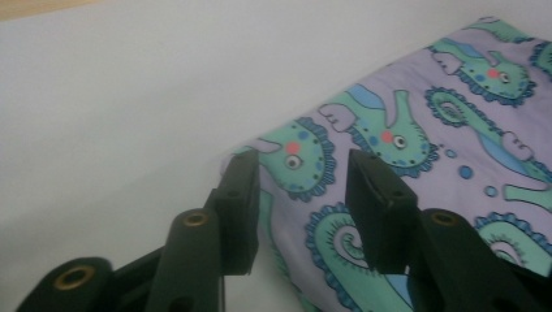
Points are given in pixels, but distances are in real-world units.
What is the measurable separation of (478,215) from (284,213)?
4.72 inches

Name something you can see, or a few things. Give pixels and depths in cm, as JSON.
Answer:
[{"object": "shorts", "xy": [404, 137], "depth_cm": 19.1}]

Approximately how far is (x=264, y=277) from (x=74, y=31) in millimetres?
206

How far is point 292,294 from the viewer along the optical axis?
13.5 centimetres

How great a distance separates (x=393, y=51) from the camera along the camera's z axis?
0.774ft

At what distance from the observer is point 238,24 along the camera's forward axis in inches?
8.80

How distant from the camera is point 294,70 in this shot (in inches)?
8.17

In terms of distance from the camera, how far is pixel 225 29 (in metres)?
0.218

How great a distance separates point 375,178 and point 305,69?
0.146 m

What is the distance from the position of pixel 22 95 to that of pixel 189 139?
101mm

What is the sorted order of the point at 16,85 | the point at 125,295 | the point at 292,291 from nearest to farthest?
the point at 125,295, the point at 292,291, the point at 16,85

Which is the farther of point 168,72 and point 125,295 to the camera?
point 168,72

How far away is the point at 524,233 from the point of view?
0.550ft

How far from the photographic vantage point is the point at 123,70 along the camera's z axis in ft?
0.604

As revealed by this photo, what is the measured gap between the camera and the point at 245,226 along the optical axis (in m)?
0.078

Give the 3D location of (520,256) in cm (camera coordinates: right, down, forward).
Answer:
(13.9, 5.8, 16.0)

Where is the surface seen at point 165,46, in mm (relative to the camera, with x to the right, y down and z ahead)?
(-79, -78, 200)

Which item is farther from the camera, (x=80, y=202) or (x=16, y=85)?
(x=16, y=85)
